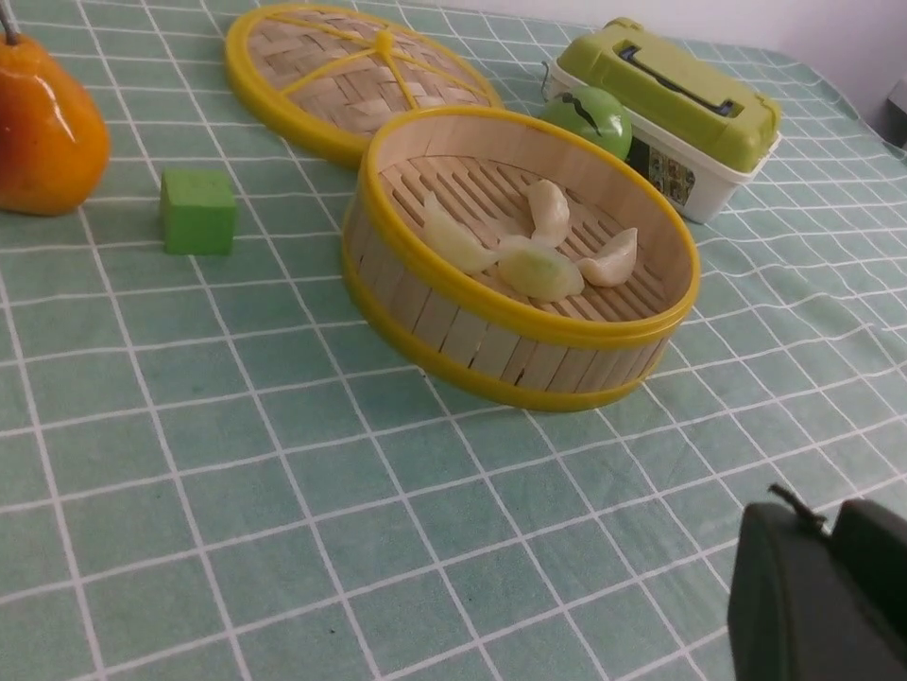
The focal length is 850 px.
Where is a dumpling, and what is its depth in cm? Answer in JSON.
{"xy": [536, 268], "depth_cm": 50.9}
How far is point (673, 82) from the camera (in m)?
0.66
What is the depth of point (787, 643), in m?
0.09
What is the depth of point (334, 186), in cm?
58.7
